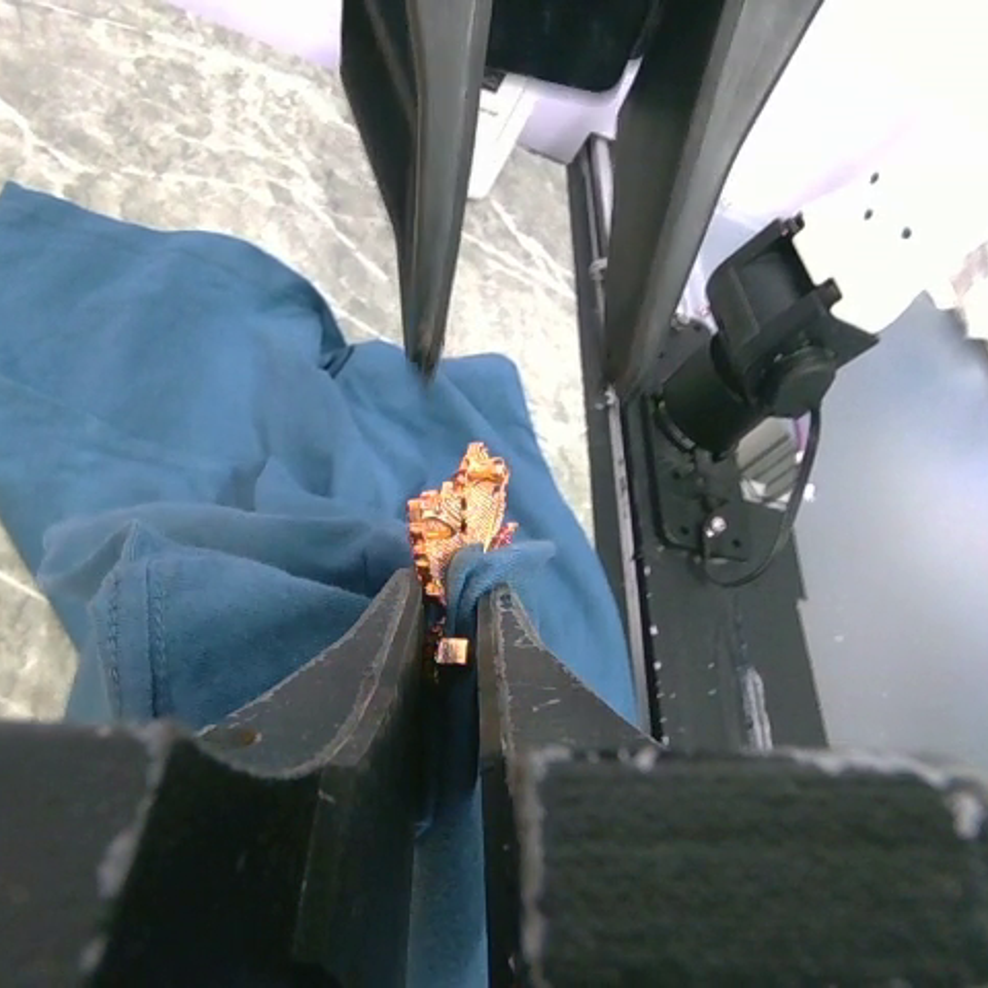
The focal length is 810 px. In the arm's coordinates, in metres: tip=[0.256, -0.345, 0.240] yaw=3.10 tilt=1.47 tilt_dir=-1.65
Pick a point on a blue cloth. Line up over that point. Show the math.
Blue cloth: at (200, 468)
Where the gripper would land: (457, 594)
Gap right in the picture ≈ -0.055 m
Gap up in the picture ≈ 0.152 m
Picture right, in the arm's axes = (cos(yaw), sin(yaw)) = (cos(3.10), sin(3.10)) = (-0.999, 0.042)
Picture up, in the arm's axes = (-sin(yaw), cos(yaw)) = (-0.042, -0.999)
Move = gap right × picture right + gap up × picture up = -0.055 × (-0.999, 0.042) + 0.152 × (-0.042, -0.999) = (0.049, -0.154) m
Goal = tip + move = (0.256, -0.345) + (0.049, -0.154) = (0.305, -0.499) m
Length of the move = √(0.049² + (-0.154)²) = 0.162 m
Lined up to begin with (within 0.02 m)? 0.162 ≥ 0.02, so no
